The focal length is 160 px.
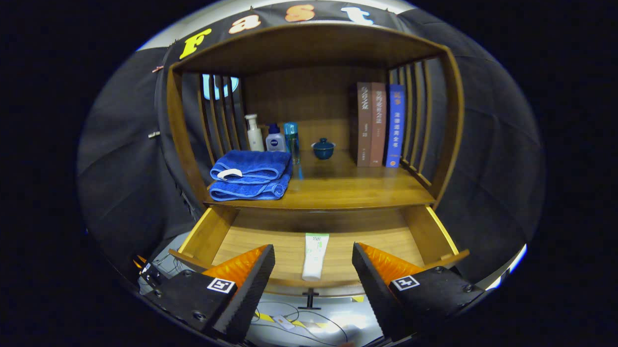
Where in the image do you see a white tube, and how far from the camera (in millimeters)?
(315, 256), 298 millimeters

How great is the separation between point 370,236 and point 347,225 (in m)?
0.068

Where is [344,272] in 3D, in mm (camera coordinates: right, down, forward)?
(71, 226, 262)

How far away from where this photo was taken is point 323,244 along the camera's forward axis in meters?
0.326

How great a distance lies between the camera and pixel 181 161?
0.263m

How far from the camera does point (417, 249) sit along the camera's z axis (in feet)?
0.882

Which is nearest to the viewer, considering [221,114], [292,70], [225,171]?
[225,171]

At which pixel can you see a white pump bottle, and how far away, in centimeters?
(254, 134), 45.3 centimeters

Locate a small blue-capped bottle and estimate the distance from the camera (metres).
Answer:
(275,139), 0.482 metres

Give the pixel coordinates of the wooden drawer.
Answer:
(206, 237)

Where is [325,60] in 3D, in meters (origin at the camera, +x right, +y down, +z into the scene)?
(0.046, -0.402, 0.379)

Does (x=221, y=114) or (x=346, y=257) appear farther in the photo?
(x=221, y=114)

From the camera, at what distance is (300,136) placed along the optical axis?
1.896 feet

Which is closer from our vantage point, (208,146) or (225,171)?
(225,171)

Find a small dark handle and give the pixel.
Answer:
(310, 298)

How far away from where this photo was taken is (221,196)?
0.326 meters

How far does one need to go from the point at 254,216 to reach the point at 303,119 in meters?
0.398

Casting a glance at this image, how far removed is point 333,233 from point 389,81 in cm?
58.4

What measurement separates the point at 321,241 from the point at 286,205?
0.129 m

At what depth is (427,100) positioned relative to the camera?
0.251 meters

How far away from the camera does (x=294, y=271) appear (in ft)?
0.894

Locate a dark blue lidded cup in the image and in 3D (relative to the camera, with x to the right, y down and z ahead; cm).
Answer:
(323, 149), at (4.3, -8.4, 47.8)

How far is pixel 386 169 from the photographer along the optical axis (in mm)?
414
